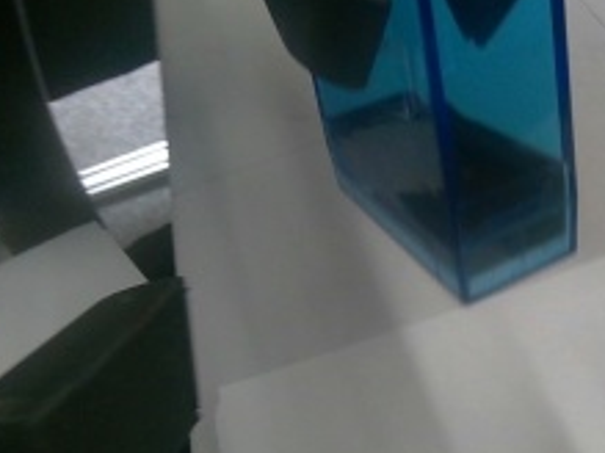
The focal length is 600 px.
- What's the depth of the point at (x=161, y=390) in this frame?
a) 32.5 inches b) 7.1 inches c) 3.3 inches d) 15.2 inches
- c) 3.3 inches
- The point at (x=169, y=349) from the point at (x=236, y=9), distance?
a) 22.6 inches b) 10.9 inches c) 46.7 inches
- b) 10.9 inches
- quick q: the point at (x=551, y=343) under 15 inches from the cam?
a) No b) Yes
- b) Yes
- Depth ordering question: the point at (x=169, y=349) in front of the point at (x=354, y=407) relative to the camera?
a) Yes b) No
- a) Yes
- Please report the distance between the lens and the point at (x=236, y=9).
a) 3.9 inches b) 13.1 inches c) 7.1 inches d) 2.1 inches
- b) 13.1 inches
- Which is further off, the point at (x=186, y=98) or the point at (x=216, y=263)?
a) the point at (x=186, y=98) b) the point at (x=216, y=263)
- a) the point at (x=186, y=98)
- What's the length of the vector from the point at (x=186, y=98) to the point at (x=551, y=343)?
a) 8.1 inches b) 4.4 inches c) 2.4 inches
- a) 8.1 inches
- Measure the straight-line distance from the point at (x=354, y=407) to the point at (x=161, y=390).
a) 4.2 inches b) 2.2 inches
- a) 4.2 inches
